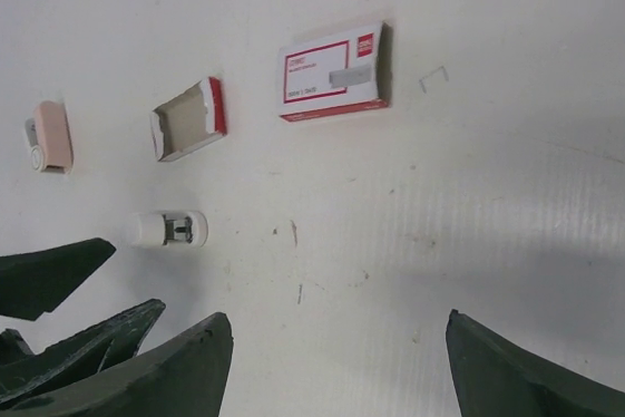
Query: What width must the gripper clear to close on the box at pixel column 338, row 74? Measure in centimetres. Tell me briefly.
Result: Close to 4.0 cm.
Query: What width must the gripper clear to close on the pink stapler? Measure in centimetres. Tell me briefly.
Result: Close to 4.2 cm.
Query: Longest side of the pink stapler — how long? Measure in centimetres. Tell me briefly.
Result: Around 6.5 cm, longest side.
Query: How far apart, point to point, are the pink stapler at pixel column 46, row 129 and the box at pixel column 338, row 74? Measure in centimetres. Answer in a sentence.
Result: It's about 33.9 cm.
